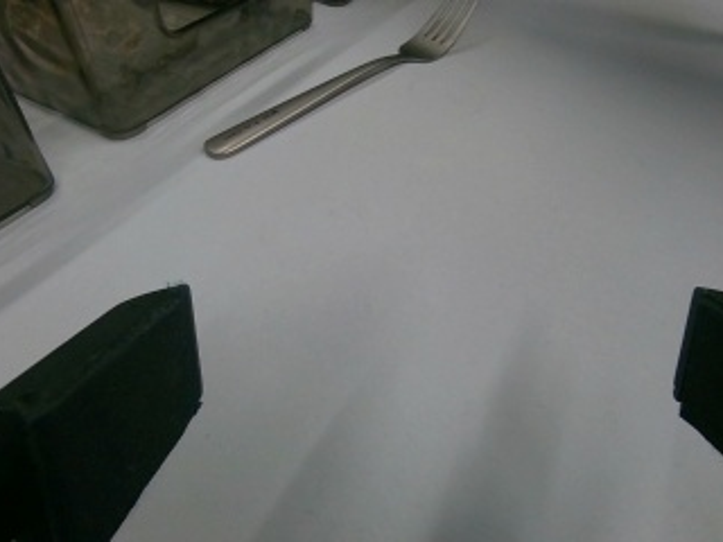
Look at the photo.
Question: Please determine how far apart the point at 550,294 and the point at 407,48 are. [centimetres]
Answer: It comes to 17.8 cm.

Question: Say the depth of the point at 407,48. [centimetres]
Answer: 28.0 cm.

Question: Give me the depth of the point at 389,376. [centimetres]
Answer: It's about 14.9 cm away.

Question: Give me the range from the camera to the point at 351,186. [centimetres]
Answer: 20.4 cm or so.

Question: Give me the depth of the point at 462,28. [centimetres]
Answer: That's 30.3 cm.

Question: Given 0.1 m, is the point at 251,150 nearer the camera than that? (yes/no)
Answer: No

